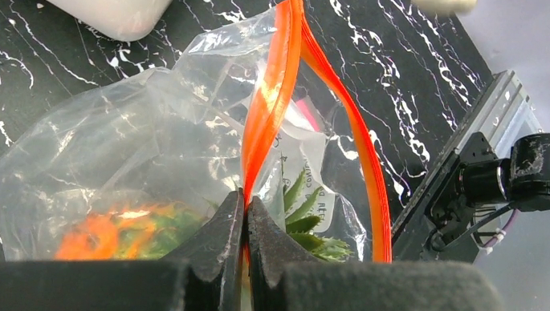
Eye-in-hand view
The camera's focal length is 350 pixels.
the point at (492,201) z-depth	48.9 cm
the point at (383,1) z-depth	52.7 cm
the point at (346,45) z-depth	46.8 cm
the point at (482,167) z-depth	49.8 cm
